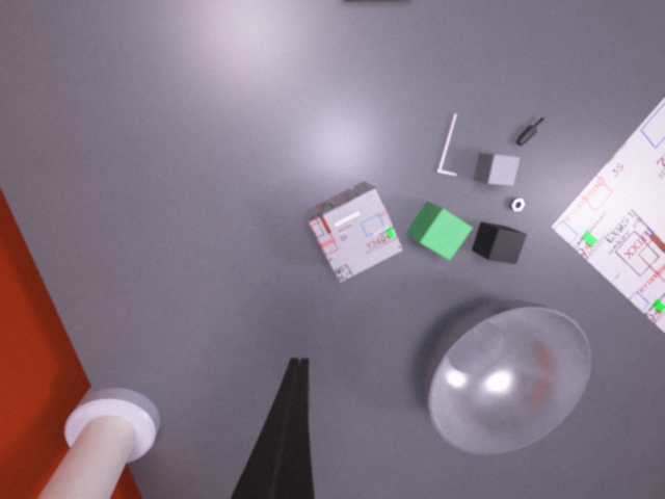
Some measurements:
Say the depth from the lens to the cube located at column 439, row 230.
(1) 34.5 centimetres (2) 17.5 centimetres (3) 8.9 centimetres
(1) 34.5 centimetres
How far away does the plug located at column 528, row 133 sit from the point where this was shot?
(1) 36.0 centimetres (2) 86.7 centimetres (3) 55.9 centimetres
(1) 36.0 centimetres
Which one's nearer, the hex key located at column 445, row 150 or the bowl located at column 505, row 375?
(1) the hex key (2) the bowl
(1) the hex key
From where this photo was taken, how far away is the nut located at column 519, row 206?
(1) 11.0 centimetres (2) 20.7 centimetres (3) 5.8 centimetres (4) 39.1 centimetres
(4) 39.1 centimetres
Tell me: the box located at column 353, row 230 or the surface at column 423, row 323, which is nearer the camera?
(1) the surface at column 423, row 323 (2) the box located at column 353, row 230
(2) the box located at column 353, row 230
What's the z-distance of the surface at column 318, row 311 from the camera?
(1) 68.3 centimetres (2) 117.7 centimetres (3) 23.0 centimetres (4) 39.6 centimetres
(4) 39.6 centimetres
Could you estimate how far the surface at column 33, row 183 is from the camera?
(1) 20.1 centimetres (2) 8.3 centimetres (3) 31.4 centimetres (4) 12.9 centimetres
(3) 31.4 centimetres
